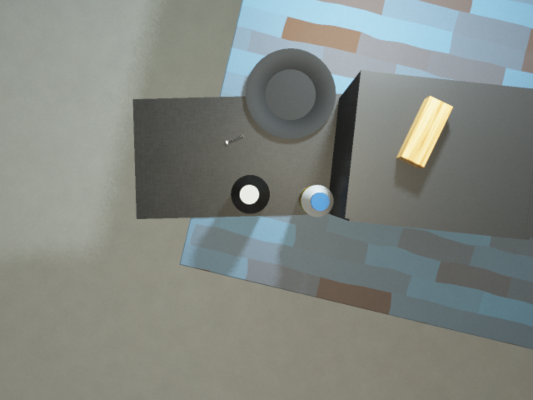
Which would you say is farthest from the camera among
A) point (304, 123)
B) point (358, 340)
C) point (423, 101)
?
point (358, 340)

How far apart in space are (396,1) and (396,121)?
358 mm

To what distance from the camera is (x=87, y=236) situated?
6.466 feet

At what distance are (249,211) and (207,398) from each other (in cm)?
129.7

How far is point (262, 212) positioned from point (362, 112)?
32.1 centimetres

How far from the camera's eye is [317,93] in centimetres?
102.5

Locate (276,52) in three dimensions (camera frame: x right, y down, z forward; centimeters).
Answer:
(1.8, -27.6, 101.5)

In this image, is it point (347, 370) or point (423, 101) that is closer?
point (423, 101)

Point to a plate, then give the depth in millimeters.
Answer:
(291, 93), 1026 millimeters

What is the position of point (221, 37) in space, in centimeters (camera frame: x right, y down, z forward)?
(-16.0, -58.6, 196.0)

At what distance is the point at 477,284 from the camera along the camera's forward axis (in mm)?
1039

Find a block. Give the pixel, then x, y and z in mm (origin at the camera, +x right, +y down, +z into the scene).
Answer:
(425, 132), at (222, -95, 762)

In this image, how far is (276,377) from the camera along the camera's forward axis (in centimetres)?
197.8

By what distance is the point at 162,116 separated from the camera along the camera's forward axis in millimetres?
1031

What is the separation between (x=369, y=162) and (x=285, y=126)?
26.9 centimetres

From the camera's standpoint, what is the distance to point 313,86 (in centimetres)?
102.6

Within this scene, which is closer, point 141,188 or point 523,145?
point 523,145

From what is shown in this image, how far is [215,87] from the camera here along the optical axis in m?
1.963

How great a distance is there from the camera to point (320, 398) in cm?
197.9
